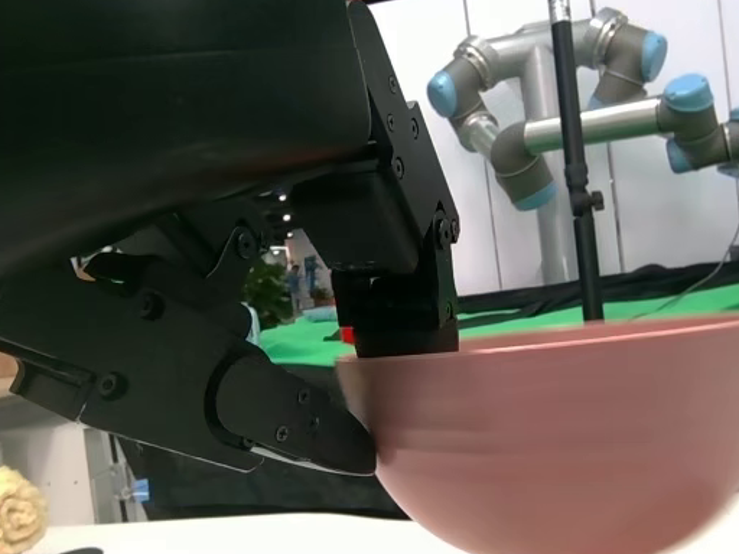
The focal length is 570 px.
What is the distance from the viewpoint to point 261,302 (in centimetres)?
356.9

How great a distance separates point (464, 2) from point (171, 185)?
6.748 feet

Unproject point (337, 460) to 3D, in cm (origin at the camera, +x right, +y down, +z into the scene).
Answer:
(-0.7, 4.0, 12.3)

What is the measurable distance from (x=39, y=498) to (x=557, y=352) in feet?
1.438

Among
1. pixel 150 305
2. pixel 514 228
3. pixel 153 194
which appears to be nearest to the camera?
pixel 153 194

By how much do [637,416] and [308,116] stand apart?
0.086 metres

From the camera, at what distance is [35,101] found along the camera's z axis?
2.26 inches

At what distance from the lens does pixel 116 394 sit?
0.285ft

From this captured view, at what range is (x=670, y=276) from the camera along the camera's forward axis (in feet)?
3.454

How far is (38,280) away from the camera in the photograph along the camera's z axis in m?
0.078

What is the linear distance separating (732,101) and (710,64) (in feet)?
0.431

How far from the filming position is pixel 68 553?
47.4 centimetres

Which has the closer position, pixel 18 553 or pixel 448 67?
pixel 18 553

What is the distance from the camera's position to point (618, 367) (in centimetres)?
11.1

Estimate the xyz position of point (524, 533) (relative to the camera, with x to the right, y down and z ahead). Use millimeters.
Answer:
(34, 56, 123)

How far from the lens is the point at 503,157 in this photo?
132.9cm

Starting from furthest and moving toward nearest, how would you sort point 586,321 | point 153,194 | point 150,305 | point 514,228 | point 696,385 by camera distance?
point 514,228, point 586,321, point 696,385, point 150,305, point 153,194

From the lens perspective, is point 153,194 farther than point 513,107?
No

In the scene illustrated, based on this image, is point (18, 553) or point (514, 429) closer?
point (514, 429)

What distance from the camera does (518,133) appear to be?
1283 millimetres

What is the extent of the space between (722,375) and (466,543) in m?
0.067

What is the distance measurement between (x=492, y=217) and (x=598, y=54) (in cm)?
59.9

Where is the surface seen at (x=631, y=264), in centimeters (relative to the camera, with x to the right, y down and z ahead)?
(84.3, -3.9, 182.1)
